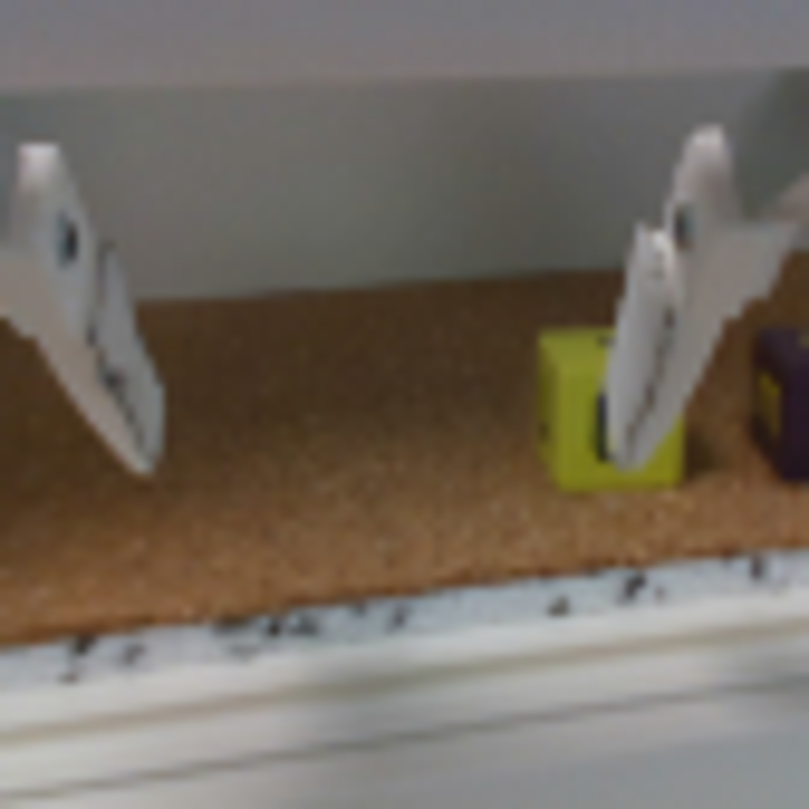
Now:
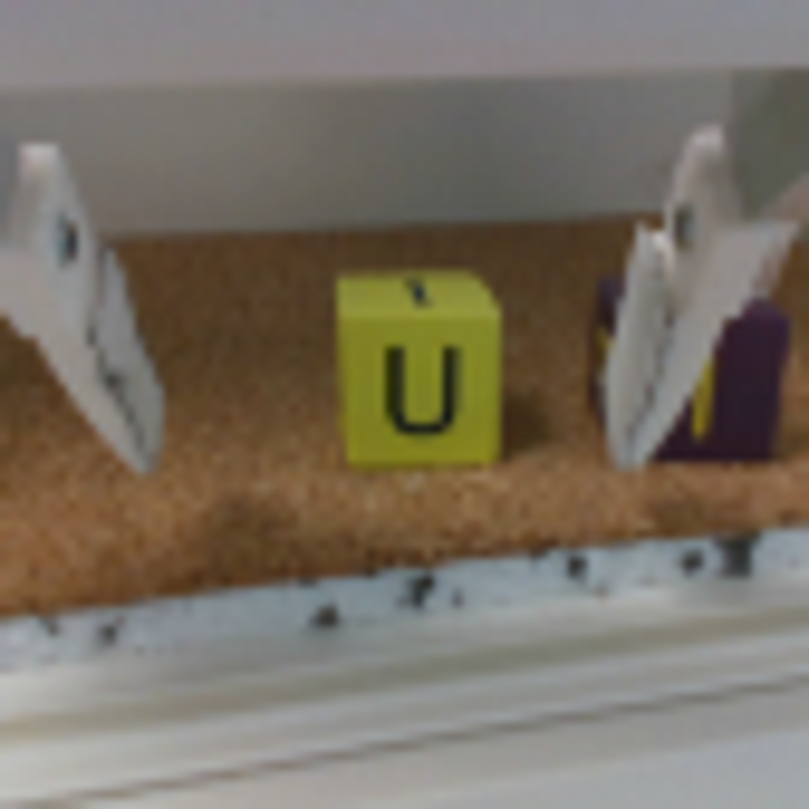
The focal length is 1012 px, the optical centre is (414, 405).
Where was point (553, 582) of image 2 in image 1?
[740, 581]
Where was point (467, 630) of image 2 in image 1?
[673, 618]
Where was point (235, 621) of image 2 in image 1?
[492, 608]
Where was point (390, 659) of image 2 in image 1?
[617, 639]
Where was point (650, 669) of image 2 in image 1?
out of view
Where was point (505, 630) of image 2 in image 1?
[705, 618]
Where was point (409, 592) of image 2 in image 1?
[624, 588]
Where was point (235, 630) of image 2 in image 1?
[492, 616]
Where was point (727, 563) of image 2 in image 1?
out of view
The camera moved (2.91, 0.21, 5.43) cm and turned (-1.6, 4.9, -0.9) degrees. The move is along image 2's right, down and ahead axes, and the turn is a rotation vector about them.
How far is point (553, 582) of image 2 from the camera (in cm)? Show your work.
Same point in image 1: (740, 581)
Lens distortion: small
Corrected for the turn = (740, 581) rotated by (1.6, -4.9, 0.9) degrees = (643, 553)
Parallax in x = 643 - 553 = 90 px
Pixels from centre = 643 - 414 = 229 px
Depth = (focal length · move right - pixels from centre · move ahead) / parallax = (1012 · 2.91 - 229 · 5.43) / 90 = (2944.92 - 1243.47) / 90 = 1701.45 / 90 = 18.9 cm
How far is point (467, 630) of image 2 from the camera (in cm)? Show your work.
Same point in image 1: (673, 618)
Lens distortion: small
Corrected for the turn = (673, 618) rotated by (1.6, -4.9, 0.9) degrees = (578, 588)
Parallax in x = 578 - 467 = 111 px
Pixels from centre = 578 - 414 = 164 px
Depth = (focal length · move right - pixels from centre · move ahead) / parallax = (1012 · 2.91 - 164 · 5.43) / 111 = (2944.92 - 890.52) / 111 = 2054.4 / 111 = 18.5 cm
